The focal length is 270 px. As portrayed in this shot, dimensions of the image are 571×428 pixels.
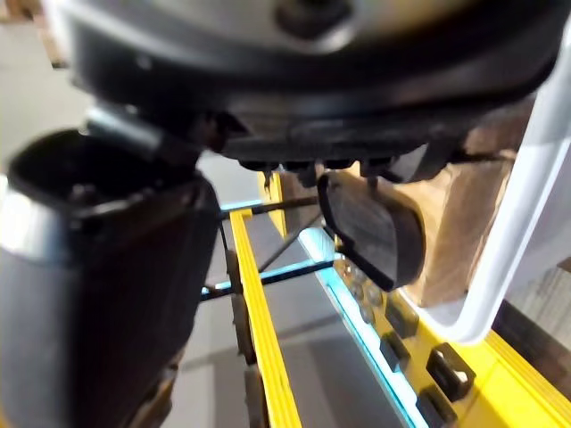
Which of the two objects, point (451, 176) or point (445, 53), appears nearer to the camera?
point (445, 53)

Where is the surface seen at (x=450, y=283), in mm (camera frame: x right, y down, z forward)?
(197, 79, 334)

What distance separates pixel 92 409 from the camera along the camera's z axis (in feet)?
0.16

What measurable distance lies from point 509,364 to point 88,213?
0.82m

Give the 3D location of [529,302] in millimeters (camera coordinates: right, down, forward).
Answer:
(668, 234, 750)

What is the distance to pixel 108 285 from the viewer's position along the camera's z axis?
0.04m

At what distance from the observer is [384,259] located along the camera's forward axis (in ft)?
1.10

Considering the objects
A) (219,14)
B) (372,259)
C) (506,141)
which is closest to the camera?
(219,14)

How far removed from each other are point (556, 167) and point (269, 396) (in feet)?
1.89

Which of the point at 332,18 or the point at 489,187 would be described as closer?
the point at 332,18

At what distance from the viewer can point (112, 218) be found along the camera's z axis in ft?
0.14

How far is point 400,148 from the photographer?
0.241 feet

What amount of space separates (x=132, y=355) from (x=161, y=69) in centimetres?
5.5

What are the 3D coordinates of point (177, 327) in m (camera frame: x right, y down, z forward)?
(-0.028, 0.027, 0.066)

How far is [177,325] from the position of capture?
0.07 meters

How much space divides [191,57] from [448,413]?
1.08m

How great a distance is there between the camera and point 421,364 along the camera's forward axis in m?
0.87

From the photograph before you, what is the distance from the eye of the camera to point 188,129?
5.3 centimetres

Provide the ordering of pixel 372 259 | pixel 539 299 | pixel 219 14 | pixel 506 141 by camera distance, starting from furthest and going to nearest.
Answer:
pixel 539 299
pixel 372 259
pixel 506 141
pixel 219 14

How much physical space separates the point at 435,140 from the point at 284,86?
88 mm

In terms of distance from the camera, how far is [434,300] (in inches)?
13.69

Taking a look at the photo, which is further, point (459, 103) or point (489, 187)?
point (489, 187)

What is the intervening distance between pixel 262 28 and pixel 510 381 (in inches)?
33.06
